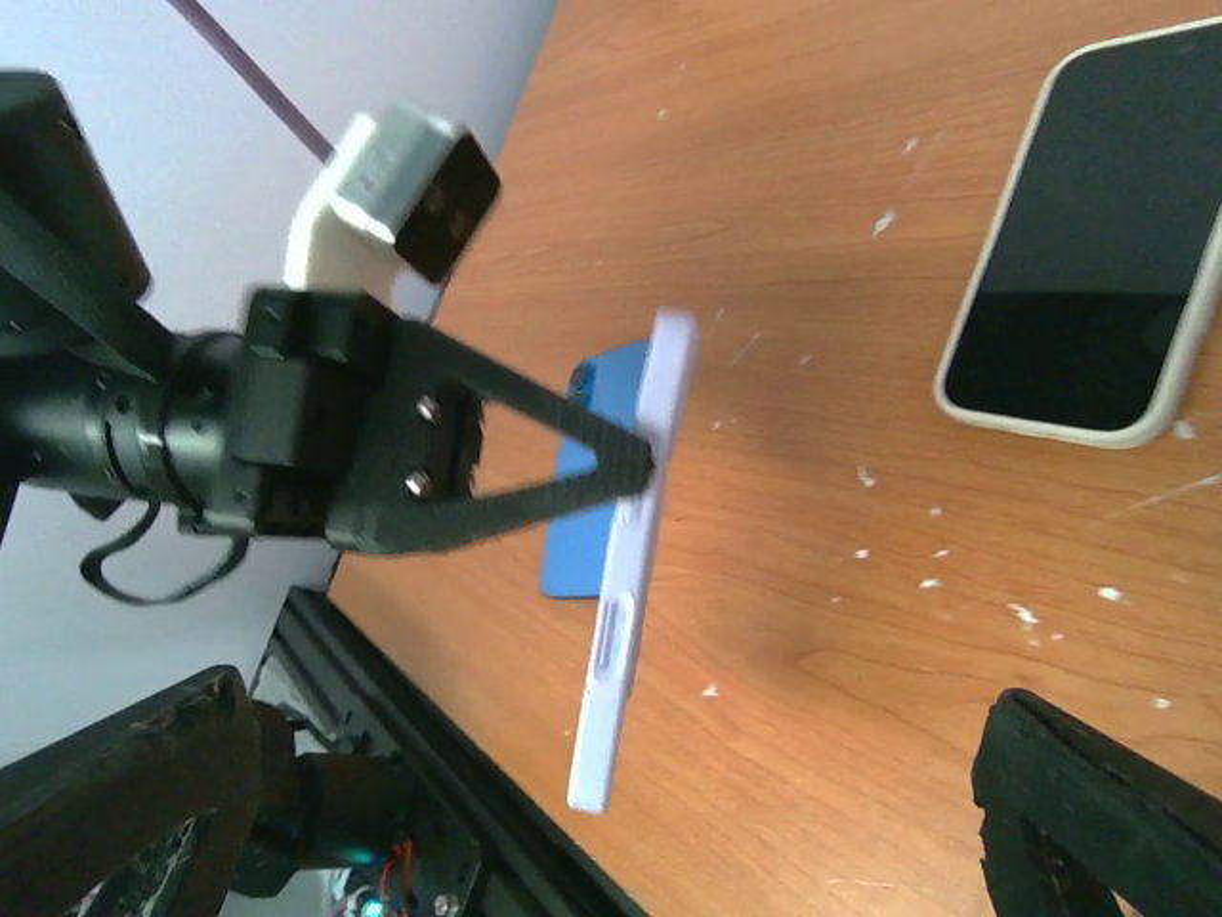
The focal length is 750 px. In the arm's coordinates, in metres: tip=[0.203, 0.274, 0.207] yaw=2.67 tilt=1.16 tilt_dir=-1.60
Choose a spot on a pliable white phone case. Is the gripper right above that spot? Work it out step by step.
Pliable white phone case: pixel (1198, 310)
Spot straight below the gripper: (1097, 788)
Gap right in the picture ≈ 0.069 m
Gap up in the picture ≈ 0.128 m
Picture right, in the arm's axes = (cos(yaw), sin(yaw)) = (cos(2.67), sin(2.67)) = (-0.891, 0.454)
Picture up, in the arm's axes = (-sin(yaw), cos(yaw)) = (-0.454, -0.891)
Move = gap right * picture right + gap up * picture up = 0.069 * (-0.891, 0.454) + 0.128 * (-0.454, -0.891) = (-0.120, -0.083) m
Goal = tip + move = (0.203, 0.274) + (-0.120, -0.083) = (0.083, 0.191) m
Distance to move = sqrt((-0.120)^2 + (-0.083)^2) = 0.146 m
Lined up (within 0.02 m)? 0.146 >= 0.02, so no
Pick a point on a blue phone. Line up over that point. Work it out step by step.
Blue phone: pixel (604, 383)
Spot straight below the gripper: (1097, 788)
Gap right in the picture ≈ -0.198 m
Gap up in the picture ≈ 0.231 m
Picture right, in the arm's axes = (cos(yaw), sin(yaw)) = (cos(2.67), sin(2.67)) = (-0.891, 0.454)
Picture up, in the arm's axes = (-sin(yaw), cos(yaw)) = (-0.454, -0.891)
Move = gap right * picture right + gap up * picture up = -0.198 * (-0.891, 0.454) + 0.231 * (-0.454, -0.891) = (0.072, -0.296) m
Goal = tip + move = (0.203, 0.274) + (0.072, -0.296) = (0.275, -0.022) m
Distance to move = sqrt(0.072^2 + (-0.296)^2) = 0.305 m
Already lined up (within 0.02 m)? 0.305 >= 0.02, so no
